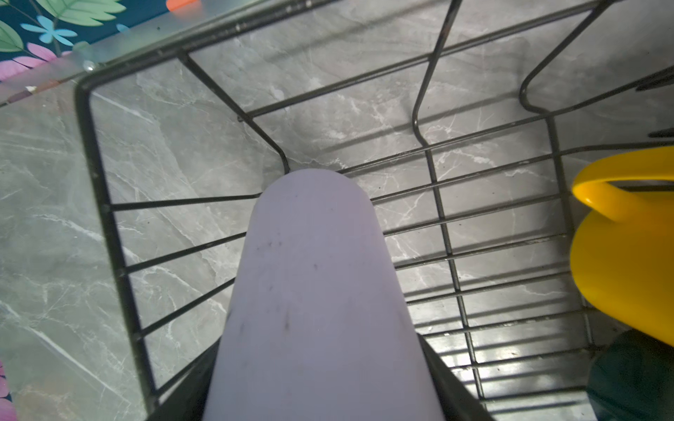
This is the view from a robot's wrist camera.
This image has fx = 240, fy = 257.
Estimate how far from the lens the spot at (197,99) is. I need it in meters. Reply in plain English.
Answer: About 0.214 m.
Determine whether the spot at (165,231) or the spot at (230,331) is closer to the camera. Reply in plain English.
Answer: The spot at (230,331).
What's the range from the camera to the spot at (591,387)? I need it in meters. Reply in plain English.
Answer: Approximately 0.161 m.
